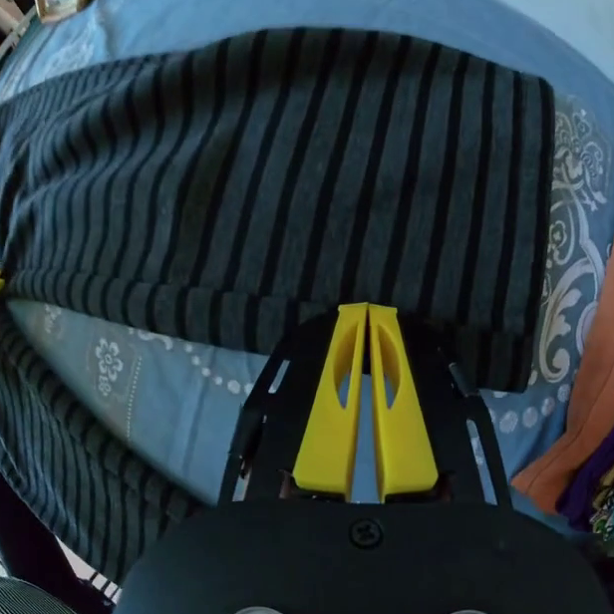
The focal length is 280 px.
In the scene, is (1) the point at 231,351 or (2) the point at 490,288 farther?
(1) the point at 231,351

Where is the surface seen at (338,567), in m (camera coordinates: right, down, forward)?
(0.003, 0.047, 0.037)

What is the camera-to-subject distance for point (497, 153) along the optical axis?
0.156 m

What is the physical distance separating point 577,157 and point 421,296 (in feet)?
0.699

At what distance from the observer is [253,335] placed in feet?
0.632

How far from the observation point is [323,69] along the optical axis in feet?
0.573

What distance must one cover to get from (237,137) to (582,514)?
0.390 meters

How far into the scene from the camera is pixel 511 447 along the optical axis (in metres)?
0.171

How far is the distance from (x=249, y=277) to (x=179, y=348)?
86 millimetres

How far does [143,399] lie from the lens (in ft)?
0.741

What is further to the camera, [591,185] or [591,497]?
[591,185]

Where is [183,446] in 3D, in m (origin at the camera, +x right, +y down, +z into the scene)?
(-0.113, 0.117, 0.219)

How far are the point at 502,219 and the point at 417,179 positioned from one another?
68 mm

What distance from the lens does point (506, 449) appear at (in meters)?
0.172

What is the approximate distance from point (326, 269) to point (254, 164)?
94 millimetres

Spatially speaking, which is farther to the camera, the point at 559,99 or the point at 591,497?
the point at 559,99

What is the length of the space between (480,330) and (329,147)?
16.6cm

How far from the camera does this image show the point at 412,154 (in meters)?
0.169

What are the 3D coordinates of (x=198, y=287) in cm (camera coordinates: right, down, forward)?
(-7.9, -1.4, 19.9)

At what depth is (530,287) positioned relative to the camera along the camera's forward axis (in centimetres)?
15.6

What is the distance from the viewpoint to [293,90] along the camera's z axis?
18.1 cm
